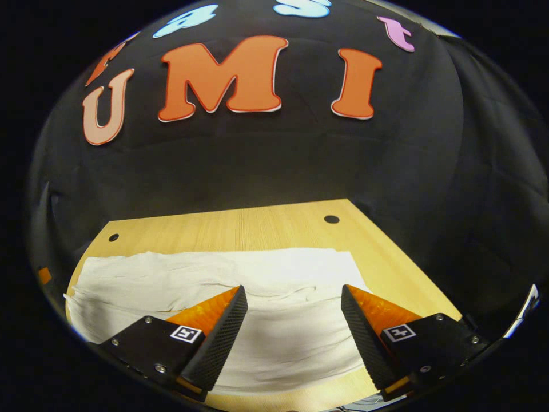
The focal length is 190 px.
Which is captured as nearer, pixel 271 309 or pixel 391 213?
pixel 271 309

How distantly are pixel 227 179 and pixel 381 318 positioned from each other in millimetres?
564

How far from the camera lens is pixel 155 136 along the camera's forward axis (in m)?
0.425

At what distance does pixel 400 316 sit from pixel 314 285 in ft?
0.933

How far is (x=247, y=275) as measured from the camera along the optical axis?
1.196ft

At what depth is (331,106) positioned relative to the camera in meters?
0.473

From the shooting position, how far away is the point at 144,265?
36.6 cm

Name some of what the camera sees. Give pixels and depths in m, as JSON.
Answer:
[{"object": "table", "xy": [267, 228], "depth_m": 0.539}, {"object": "trousers", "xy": [210, 275], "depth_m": 0.354}]

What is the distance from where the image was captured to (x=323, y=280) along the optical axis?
0.343 meters

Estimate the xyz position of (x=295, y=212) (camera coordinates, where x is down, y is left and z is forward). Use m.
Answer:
(0.025, -0.073, 0.621)

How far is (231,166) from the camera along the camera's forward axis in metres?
0.545

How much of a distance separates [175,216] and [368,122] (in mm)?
790

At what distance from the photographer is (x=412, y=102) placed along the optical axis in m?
0.484

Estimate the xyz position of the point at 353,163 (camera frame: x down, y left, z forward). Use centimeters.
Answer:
(-18.0, -29.1, 62.0)

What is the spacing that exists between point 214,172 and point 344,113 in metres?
0.467

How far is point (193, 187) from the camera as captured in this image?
0.560m

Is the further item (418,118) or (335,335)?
(418,118)

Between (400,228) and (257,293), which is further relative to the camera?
(400,228)
